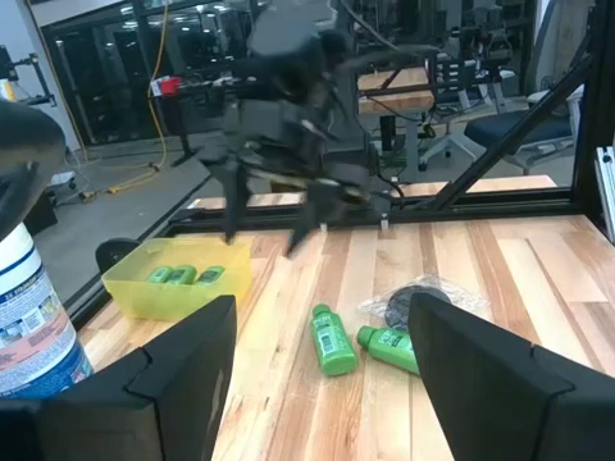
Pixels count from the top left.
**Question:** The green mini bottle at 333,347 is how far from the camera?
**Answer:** roughly 0.438m

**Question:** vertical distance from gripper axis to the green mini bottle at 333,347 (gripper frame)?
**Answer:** down 0.206m

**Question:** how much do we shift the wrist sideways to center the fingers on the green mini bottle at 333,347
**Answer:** right 0.035m

